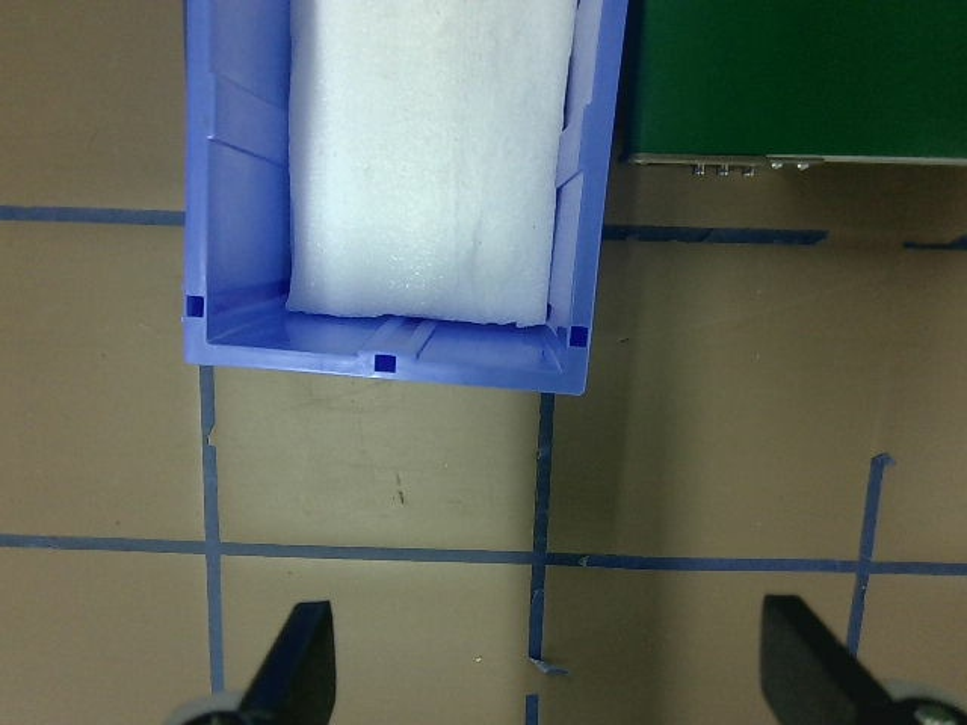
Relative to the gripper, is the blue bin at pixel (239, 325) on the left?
Yes.

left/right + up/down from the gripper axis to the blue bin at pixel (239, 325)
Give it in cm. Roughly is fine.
Go 15 cm left and 5 cm up.

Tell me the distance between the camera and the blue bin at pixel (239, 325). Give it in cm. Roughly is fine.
It's roughly 38 cm from the lens.

